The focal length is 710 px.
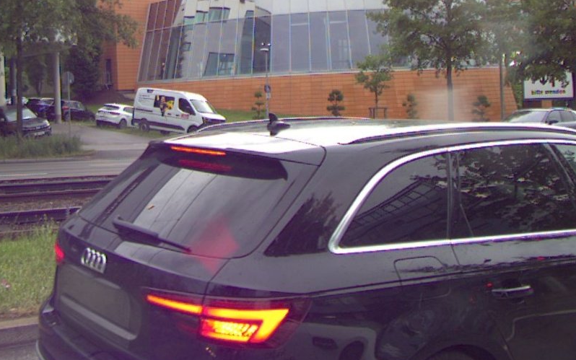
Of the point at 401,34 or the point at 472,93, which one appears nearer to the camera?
the point at 401,34

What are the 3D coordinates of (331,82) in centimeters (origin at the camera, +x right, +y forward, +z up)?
(320, 5494, 715)

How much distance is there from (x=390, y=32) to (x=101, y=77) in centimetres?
3041

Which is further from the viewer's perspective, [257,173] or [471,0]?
[471,0]

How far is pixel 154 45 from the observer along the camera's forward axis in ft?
213

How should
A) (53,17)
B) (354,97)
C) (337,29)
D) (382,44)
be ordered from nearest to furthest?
(53,17), (382,44), (354,97), (337,29)

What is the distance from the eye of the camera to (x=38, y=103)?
45.8 meters

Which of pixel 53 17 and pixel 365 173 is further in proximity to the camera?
pixel 53 17

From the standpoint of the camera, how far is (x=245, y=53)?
256 feet

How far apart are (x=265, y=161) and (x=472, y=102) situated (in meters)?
53.8

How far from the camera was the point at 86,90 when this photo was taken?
201 feet

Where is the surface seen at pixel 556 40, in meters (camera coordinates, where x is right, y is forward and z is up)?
(16.00, 46.29, 8.29)

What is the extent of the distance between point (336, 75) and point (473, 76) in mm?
11307

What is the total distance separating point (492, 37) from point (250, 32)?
43.4 meters

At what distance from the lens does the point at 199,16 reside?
58681 mm

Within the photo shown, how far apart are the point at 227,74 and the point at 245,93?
7.24 ft

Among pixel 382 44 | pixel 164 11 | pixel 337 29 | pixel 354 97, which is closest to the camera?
pixel 382 44

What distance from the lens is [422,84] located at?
56.4m

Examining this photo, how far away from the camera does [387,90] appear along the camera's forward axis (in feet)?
182

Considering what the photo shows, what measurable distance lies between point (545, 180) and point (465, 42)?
4024cm

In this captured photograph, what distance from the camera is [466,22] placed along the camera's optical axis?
36.6m

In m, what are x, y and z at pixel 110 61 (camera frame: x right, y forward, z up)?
(-16.01, 62.04, 10.16)

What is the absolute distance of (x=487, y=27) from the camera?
41.4m
